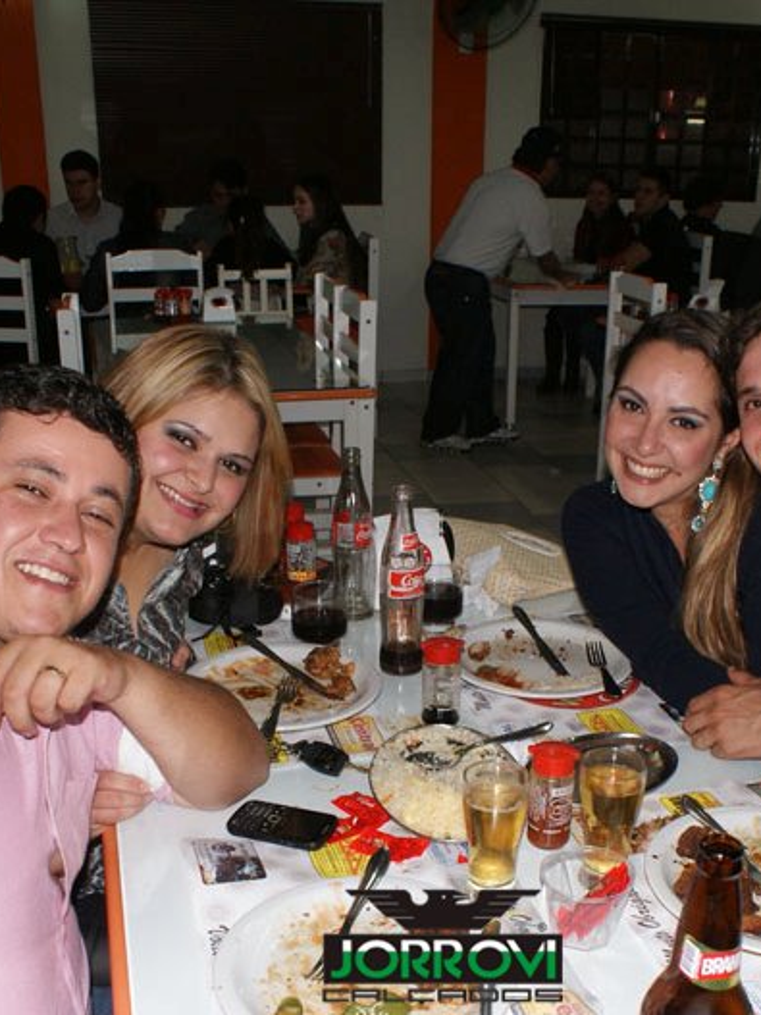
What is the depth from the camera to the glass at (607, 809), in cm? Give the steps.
Edge pixels: (606, 745), (605, 872)
Physical size across the line of sight ≈ 12.1 cm
Size in pixels = sqrt((606 - 605)^2 + (872 - 745)^2) = 127 px
Focal length ≈ 1140 px
Depth = focal length * physical size / size in pixels = 1140 * 12.1 / 127 = 108.6 cm
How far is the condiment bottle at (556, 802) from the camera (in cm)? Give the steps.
Edge pixels: (555, 740), (547, 850)
Physical size across the line of sight ≈ 10.9 cm
Size in pixels = sqrt((555 - 547)^2 + (850 - 740)^2) = 110 px
Depth = focal length * physical size / size in pixels = 1140 * 10.9 / 110 = 113.0 cm
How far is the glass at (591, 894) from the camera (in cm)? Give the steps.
Edge pixels: (578, 852), (578, 949)
Physical size across the line of sight ≈ 9.3 cm
Size in pixels = 949 - 852 = 97 px
Depth = focal length * physical size / size in pixels = 1140 * 9.3 / 97 = 109.3 cm
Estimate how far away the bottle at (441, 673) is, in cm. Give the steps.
Edge pixels: (443, 634), (439, 723)
Physical size across the line of sight ≈ 10.9 cm
Size in pixels = sqrt((443 - 439)^2 + (723 - 634)^2) = 89 px
Depth = focal length * physical size / size in pixels = 1140 * 10.9 / 89 = 139.6 cm
